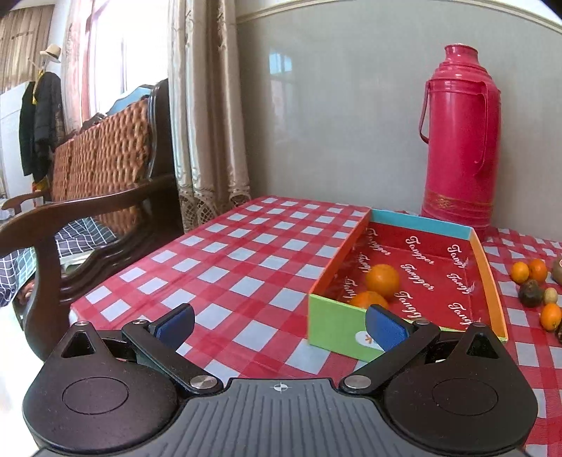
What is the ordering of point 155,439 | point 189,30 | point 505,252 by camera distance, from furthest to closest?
point 189,30 > point 505,252 > point 155,439

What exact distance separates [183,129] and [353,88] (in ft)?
1.407

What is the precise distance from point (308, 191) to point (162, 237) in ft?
1.486

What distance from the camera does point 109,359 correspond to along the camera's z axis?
0.061m

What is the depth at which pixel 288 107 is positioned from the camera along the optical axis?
0.605 metres

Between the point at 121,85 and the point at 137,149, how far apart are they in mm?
755

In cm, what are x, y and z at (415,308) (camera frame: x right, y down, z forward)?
(14.6, 7.1, 25.3)

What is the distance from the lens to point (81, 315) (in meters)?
0.251

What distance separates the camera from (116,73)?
102.3 centimetres

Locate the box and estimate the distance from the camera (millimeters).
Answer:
[486,266], 216 millimeters

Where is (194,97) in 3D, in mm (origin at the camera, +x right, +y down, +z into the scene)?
(-212, -357, 549)

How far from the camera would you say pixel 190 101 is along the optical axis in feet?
1.814

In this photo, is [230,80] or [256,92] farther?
[256,92]

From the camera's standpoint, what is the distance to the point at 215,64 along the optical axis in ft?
1.804

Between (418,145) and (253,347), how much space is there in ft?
1.705

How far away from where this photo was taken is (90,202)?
0.497m

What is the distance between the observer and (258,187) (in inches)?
29.20

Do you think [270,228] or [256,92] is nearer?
[270,228]
